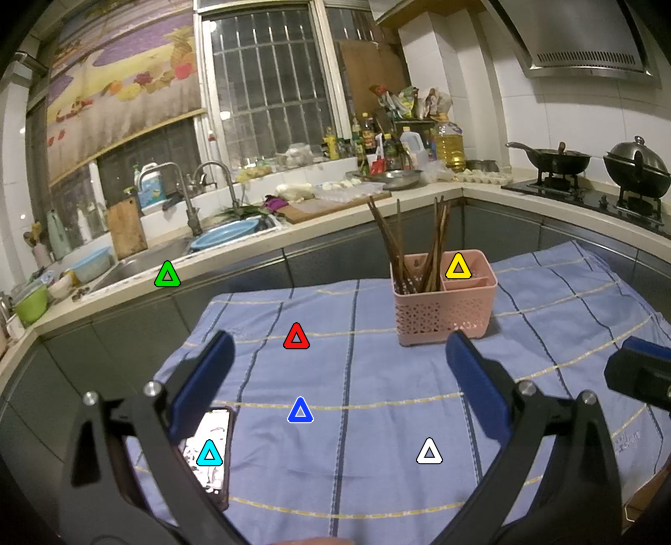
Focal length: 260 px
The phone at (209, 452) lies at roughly 24.4 centimetres from the camera.
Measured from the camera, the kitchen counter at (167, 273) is 62.3 centimetres away.
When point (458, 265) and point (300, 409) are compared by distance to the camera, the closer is point (300, 409).
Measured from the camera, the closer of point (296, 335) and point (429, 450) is point (429, 450).
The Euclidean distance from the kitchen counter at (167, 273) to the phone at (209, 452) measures 54.5 centimetres.
